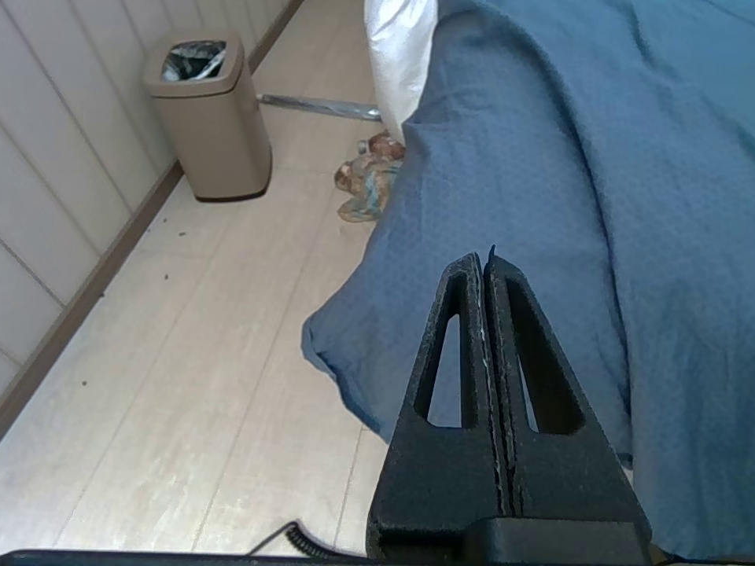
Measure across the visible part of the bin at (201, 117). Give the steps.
Real size ≈ 20.3 cm
Edges: (165, 128), (258, 101)
Apparent size = √((258 - 165)² + (128 - 101)²) = 97 px
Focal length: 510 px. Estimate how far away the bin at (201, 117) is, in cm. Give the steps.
Depth = focal length × real size / apparent size = 510 × 20.3 / 97 = 106.7 cm
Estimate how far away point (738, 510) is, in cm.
39.9
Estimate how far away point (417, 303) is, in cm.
33.9
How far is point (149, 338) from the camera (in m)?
1.048
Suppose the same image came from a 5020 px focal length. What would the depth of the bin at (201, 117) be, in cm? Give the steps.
Depth = focal length × real size / apparent size = 5020 × 20.3 / 97 = 1050.6 cm
